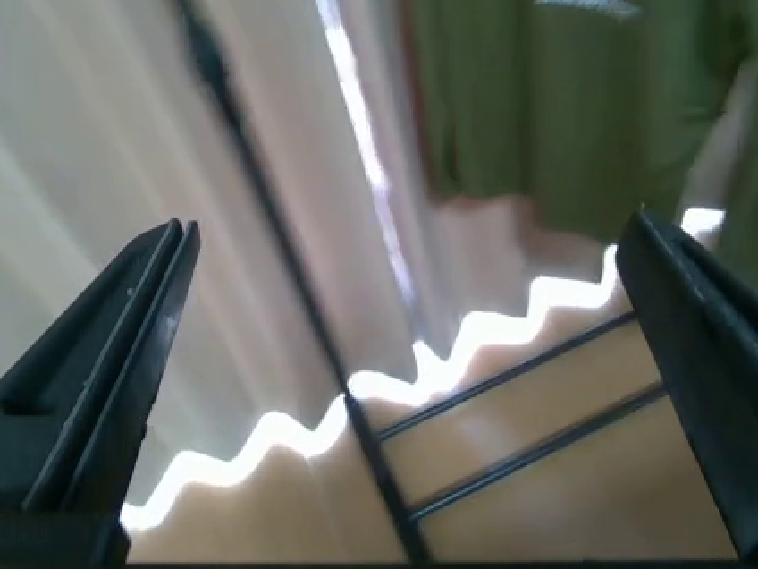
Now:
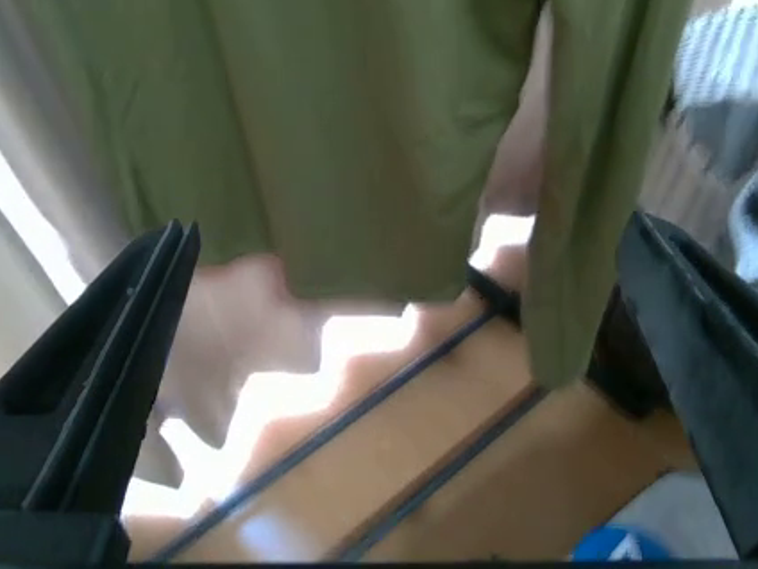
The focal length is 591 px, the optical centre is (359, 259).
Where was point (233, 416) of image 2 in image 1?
[457, 338]
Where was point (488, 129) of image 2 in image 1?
[700, 123]
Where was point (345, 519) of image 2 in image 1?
[540, 427]
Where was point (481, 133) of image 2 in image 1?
[695, 125]
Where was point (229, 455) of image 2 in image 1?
[451, 366]
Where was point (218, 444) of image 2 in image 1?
[445, 358]
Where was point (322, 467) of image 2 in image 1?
[524, 387]
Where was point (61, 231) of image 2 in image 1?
[390, 171]
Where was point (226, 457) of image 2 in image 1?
[449, 367]
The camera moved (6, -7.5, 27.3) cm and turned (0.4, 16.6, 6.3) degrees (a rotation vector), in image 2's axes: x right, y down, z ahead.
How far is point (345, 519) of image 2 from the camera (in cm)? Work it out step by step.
Match in image 1: (540, 427)
Lens distortion: small
With the camera's turn undone = (540, 427) rotated by (-0.4, -16.6, -6.3) degrees = (380, 413)
Shift in y = 413 - 519 = -106 px
Pixels from centre = 413 - 259 = 154 px
Depth = (focal length · move down - pixels from centre · move ahead) / shift = (591 · (-7.5) - 154 · 27.3) / (-106) = (-4432.5 - 4204.2) / (-106) = -8636.7 / (-106) = 81.5 cm
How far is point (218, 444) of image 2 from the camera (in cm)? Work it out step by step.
Match in image 1: (445, 358)
Lens distortion: small
With the camera's turn undone = (445, 358) rotated by (-0.4, -16.6, -6.3) degrees = (284, 361)
Shift in y = 361 - 444 = -83 px
Pixels from centre = 361 - 259 = 102 px
Depth = (focal length · move down - pixels from centre · move ahead) / shift = (591 · (-7.5) - 102 · 27.3) / (-83) = (-4432.5 - 2784.6) / (-83) = -7217.1 / (-83) = 87.0 cm
